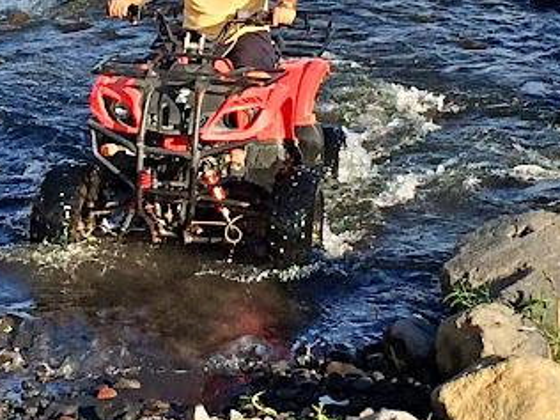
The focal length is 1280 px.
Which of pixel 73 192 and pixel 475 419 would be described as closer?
pixel 475 419

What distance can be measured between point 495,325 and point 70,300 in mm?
2613

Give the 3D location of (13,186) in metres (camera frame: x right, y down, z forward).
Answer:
(-1.94, -0.17, 9.30)

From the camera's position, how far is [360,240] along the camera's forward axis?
27.7ft

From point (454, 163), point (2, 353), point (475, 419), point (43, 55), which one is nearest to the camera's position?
point (475, 419)

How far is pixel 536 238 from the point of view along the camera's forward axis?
280 inches

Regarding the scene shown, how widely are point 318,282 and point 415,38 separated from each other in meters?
5.08

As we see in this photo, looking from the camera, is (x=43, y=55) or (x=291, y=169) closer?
(x=291, y=169)

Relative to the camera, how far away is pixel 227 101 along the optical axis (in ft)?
24.7

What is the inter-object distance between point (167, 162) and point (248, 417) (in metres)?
2.19

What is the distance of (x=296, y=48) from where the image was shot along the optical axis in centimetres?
971

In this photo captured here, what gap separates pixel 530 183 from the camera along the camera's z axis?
9250 mm

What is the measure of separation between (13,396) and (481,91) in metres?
5.89

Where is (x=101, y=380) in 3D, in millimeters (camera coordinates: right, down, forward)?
(-921, 878, 6667)

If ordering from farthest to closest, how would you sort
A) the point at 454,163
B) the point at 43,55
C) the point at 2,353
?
the point at 43,55
the point at 454,163
the point at 2,353

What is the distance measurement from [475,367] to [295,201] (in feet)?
6.75

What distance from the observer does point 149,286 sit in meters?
7.73

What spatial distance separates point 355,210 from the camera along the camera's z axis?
349 inches

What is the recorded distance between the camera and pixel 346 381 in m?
6.61

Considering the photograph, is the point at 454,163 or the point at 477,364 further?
the point at 454,163

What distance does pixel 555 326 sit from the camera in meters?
6.65

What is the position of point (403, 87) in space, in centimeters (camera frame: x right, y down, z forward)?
(107, -106, 1112)

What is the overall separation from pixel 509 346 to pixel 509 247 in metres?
1.10
